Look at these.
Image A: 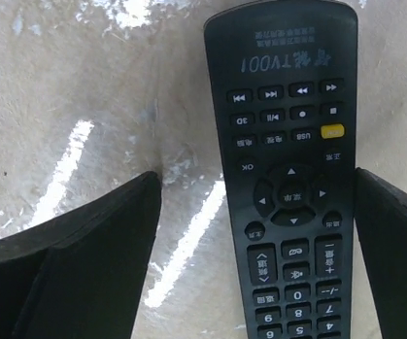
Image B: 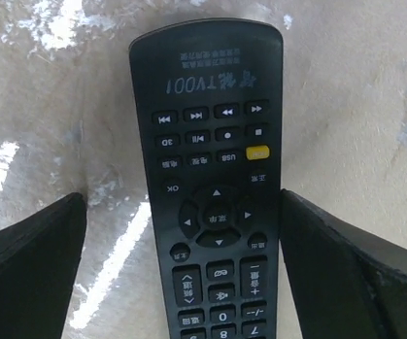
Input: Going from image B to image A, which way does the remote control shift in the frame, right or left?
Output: Right
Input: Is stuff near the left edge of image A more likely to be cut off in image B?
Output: Yes
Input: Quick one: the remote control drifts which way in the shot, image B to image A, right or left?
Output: Right
